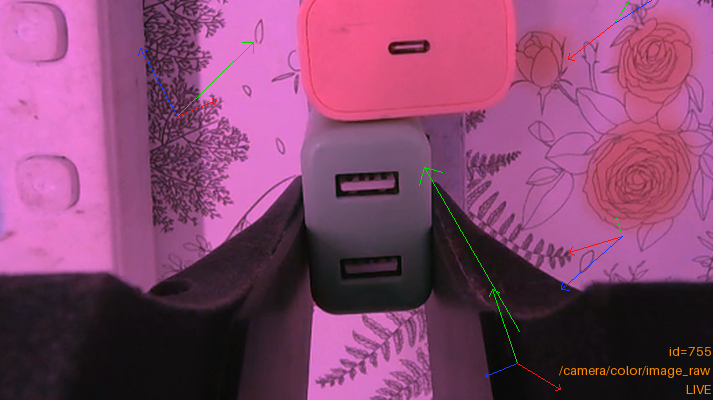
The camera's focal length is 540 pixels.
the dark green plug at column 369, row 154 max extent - 4.1 centimetres
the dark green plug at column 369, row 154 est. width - 2.6 centimetres
